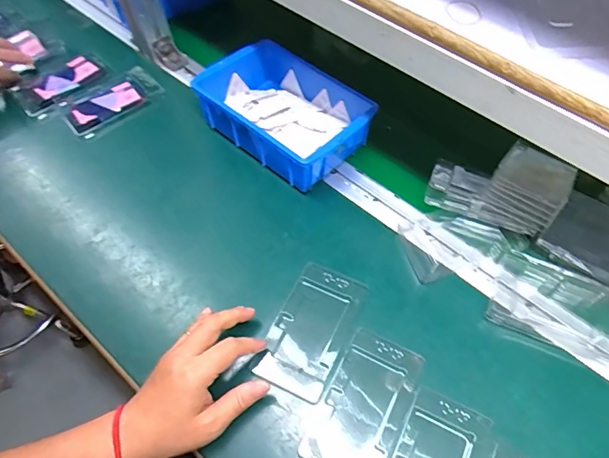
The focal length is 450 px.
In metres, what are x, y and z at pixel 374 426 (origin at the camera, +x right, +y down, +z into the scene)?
(0.064, 0.179, 0.408)

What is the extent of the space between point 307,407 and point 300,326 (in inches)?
3.03

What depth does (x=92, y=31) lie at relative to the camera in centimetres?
72.5

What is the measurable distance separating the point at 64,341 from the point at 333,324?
0.998 m

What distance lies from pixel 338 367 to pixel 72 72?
1.829ft

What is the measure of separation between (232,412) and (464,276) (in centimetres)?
27.0

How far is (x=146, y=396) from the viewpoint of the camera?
39.1 cm

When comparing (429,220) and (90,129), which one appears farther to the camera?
(90,129)

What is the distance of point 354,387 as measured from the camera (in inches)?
16.73

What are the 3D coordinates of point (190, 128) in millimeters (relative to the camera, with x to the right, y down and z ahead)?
(-153, -136, 626)

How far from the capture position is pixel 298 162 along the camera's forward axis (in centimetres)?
50.3

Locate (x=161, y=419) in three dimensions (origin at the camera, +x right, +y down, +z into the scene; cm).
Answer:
(-11.4, 15.3, 37.5)

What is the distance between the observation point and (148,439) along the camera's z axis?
0.373 meters

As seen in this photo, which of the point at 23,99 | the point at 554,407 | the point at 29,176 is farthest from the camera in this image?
the point at 23,99

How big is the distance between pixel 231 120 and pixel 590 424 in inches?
19.11

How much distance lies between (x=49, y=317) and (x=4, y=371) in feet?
0.598

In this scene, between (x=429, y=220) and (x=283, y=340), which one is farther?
(x=429, y=220)

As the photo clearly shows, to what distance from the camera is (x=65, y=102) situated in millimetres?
639

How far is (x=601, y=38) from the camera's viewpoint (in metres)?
0.328

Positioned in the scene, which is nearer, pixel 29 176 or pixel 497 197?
pixel 497 197

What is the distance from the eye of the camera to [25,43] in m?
0.671

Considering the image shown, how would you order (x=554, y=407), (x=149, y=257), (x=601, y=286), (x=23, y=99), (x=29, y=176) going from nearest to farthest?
(x=554, y=407), (x=601, y=286), (x=149, y=257), (x=29, y=176), (x=23, y=99)

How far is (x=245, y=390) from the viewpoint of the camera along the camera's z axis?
40.2cm
